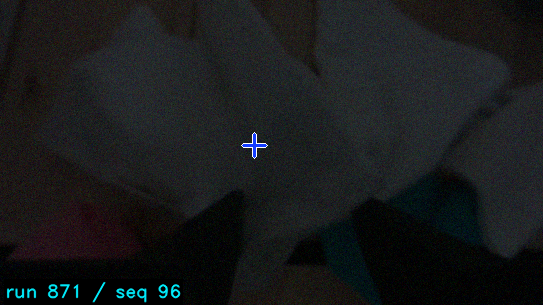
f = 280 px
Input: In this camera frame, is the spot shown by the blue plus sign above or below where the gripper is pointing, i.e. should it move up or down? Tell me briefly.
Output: In the picture, up.
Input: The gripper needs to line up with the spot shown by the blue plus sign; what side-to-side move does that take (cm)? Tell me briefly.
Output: Looks like 1.8 cm left.
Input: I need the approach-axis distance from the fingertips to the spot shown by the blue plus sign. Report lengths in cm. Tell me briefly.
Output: 1.3 cm from the fingertips.
